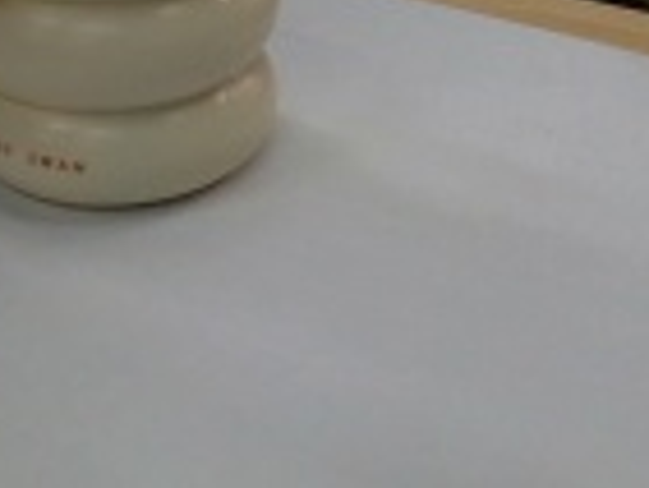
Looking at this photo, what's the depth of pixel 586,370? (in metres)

It's roughly 0.25 metres from the lens.

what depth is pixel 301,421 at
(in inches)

About 9 inches.

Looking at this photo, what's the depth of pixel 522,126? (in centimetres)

Close to 36 centimetres.

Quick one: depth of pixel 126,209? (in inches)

Pixel 126,209 sits about 12 inches away.

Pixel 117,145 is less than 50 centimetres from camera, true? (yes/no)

yes

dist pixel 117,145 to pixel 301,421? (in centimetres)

~10 centimetres

